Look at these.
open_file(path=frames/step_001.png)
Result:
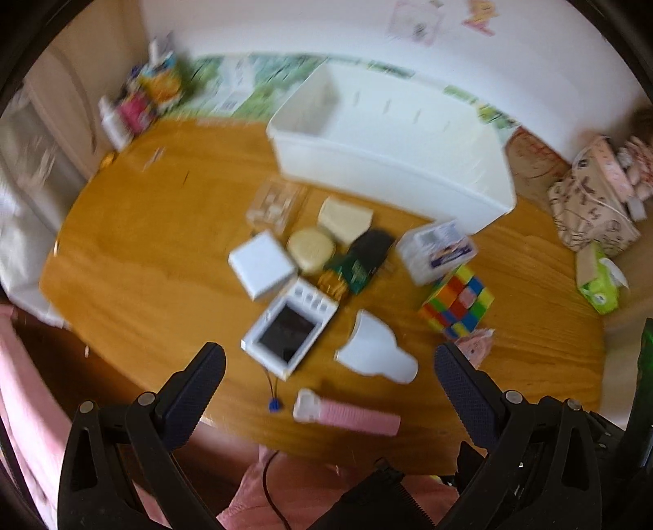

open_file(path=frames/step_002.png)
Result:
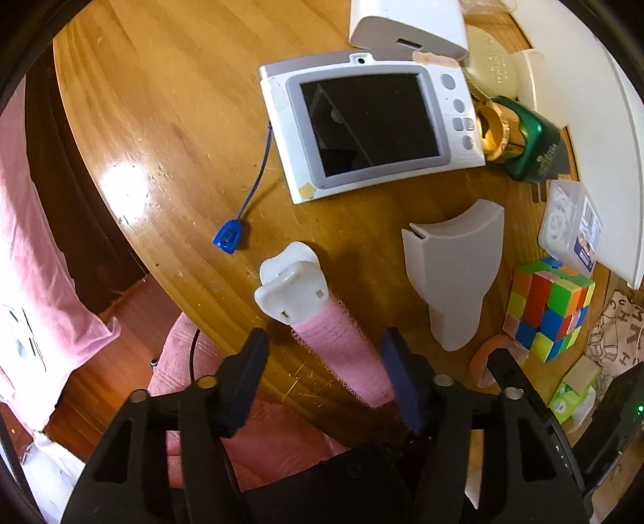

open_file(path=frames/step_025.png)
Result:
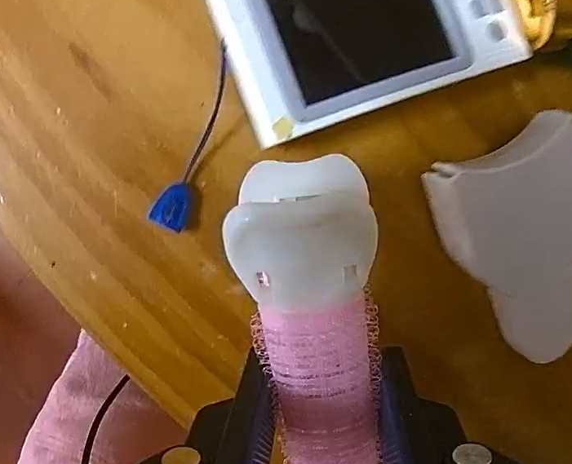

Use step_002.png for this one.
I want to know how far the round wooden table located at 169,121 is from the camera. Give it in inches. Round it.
3 inches.

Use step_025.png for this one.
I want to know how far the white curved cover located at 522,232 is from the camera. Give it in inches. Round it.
6 inches.

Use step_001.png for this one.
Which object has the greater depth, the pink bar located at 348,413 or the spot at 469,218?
The spot at 469,218.

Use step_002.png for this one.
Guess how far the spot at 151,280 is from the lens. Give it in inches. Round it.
31 inches.

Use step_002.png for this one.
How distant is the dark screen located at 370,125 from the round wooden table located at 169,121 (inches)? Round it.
3 inches.

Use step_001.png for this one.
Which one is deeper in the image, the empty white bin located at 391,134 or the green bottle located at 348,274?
The empty white bin.

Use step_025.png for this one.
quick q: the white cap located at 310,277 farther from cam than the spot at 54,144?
No.

